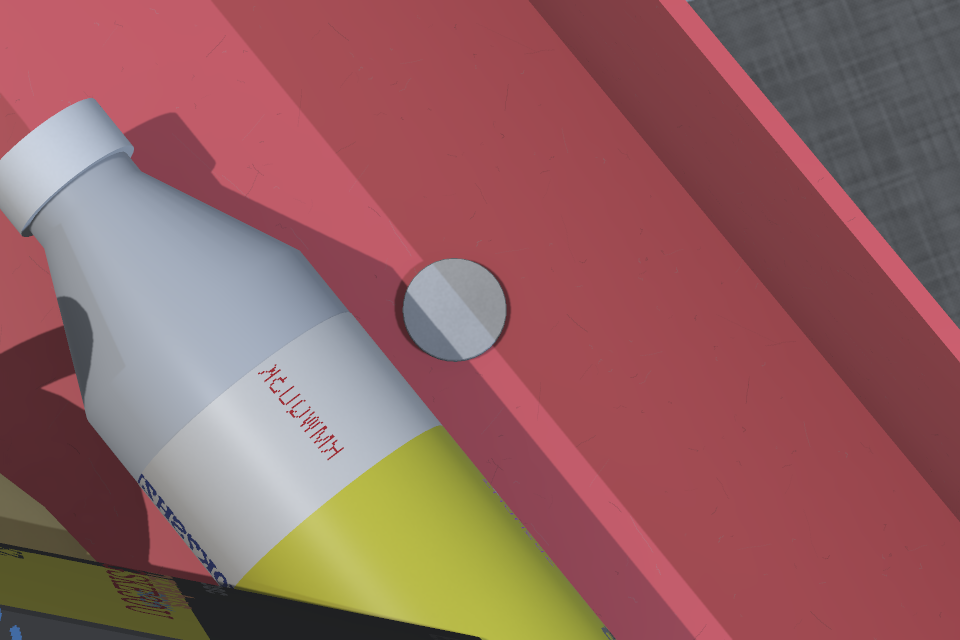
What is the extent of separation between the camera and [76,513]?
3.077 feet

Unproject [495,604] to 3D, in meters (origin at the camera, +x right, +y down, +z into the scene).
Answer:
(0.003, 0.057, 0.882)

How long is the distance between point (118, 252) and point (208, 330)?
2.8cm

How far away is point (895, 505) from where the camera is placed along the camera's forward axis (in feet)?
3.08

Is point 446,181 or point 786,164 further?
point 446,181

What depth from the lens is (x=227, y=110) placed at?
3.123ft

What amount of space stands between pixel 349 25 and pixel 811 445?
0.14 metres

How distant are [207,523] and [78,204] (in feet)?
0.24

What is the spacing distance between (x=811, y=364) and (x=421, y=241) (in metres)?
0.09

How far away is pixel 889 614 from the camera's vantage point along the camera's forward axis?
3.073 feet

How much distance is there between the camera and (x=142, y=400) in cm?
89.1

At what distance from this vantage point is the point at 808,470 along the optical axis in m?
0.94

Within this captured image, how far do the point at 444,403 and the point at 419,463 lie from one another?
2.13 inches

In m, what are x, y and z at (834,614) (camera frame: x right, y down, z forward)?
(0.076, 0.063, 0.937)

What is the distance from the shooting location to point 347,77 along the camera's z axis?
954 mm

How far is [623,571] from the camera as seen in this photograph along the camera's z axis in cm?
93.7

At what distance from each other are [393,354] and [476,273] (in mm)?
25

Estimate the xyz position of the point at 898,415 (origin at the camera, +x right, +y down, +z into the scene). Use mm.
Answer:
(88, 20, 917)

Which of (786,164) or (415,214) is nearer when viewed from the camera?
(786,164)

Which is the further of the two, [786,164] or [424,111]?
[424,111]

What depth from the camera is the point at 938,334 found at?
828mm
